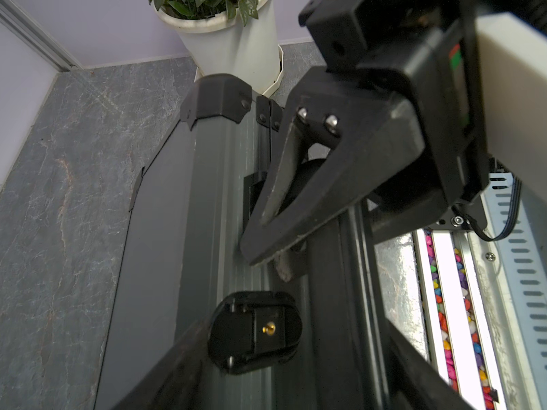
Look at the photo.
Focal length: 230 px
Cam view up-or-down from the tool axis for the potted plant	up
the potted plant horizontal side vs hand	left
fingertip-to-black latch at column 255, row 332 distance (inches)	0.5
jaw tips to the potted plant forward along the approach axis (inches)	11.5
